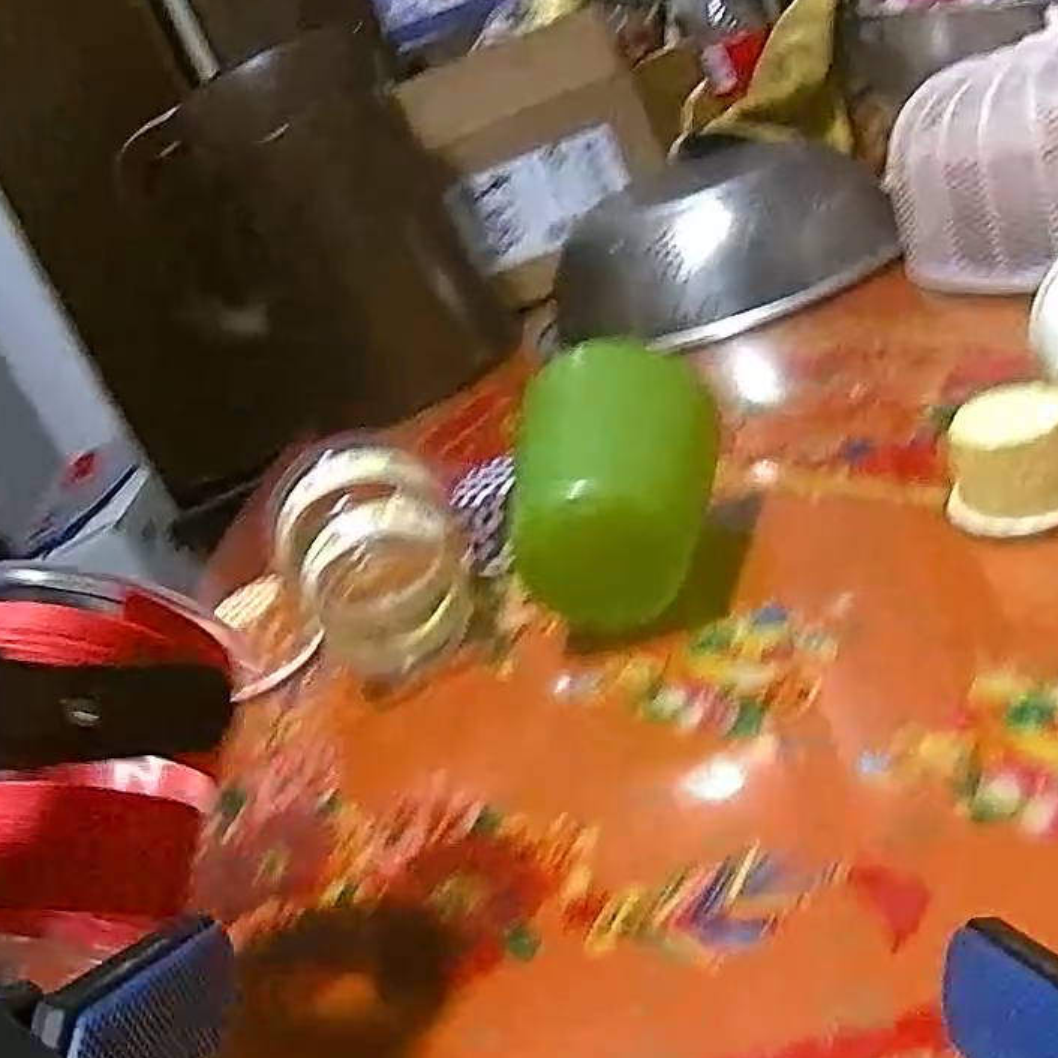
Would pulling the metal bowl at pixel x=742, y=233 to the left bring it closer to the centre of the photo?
Yes.

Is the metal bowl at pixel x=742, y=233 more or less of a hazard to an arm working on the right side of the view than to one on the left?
More.

